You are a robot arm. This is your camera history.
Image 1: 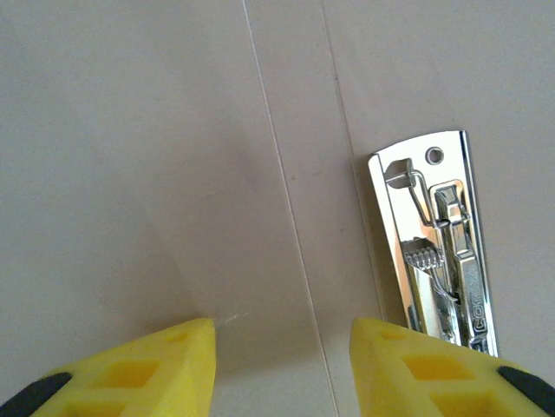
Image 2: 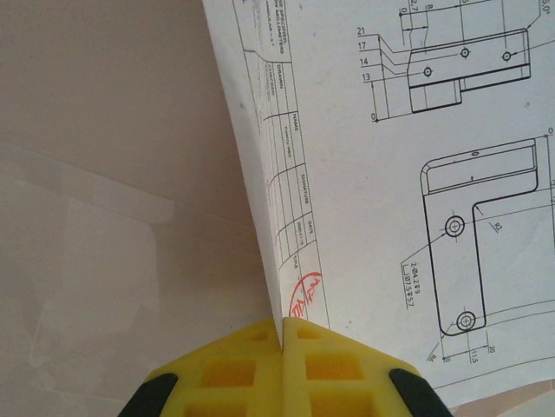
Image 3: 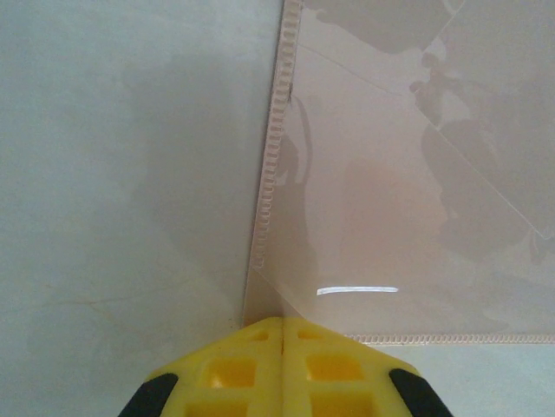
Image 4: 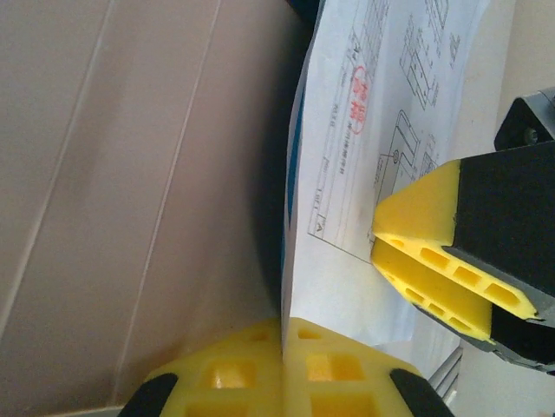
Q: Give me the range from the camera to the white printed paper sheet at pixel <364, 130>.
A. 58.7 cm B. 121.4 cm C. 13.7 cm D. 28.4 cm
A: C
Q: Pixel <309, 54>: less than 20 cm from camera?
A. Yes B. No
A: A
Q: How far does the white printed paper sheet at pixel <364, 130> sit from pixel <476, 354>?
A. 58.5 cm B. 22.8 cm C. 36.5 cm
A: A
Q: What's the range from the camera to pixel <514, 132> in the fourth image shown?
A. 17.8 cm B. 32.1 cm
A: A
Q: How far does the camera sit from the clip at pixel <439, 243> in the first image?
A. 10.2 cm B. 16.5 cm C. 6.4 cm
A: A
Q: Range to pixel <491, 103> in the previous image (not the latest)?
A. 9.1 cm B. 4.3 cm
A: A
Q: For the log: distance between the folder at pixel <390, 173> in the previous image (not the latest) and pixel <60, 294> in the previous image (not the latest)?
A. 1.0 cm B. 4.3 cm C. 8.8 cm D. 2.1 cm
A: C
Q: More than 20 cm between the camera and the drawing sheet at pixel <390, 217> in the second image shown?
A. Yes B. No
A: B
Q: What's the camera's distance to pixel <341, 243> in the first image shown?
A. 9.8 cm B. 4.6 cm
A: A
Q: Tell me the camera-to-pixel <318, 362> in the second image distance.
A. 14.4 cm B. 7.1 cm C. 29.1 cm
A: B
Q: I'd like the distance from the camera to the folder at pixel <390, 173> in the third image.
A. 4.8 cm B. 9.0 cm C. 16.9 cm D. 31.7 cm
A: B
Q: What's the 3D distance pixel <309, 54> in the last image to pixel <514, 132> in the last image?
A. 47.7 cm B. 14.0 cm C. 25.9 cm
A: B
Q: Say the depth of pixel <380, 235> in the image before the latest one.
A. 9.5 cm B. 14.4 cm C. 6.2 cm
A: A
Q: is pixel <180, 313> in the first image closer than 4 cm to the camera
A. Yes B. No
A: B
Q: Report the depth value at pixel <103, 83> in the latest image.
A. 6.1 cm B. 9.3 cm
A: A
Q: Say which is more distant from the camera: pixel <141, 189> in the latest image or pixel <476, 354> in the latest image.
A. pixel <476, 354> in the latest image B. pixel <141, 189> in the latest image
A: A
